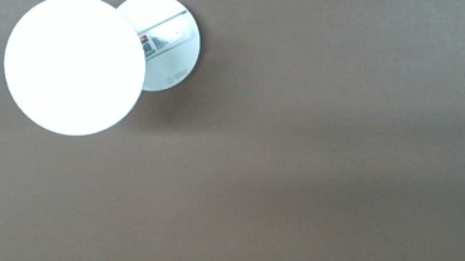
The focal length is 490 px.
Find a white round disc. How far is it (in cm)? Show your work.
Pixel: (75, 65)
Edges: (24, 15), (124, 116)
Span in the image = sqrt((124 - 24)^2 + (116 - 15)^2) = 142 px
Actual span ≈ 11.7 cm
Depth = focal length * actual span / span in the image = 490 * 11.7 / 142 = 40.4 cm
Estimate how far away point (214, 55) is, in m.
0.62
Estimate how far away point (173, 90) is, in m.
0.63
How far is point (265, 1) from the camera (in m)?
0.61
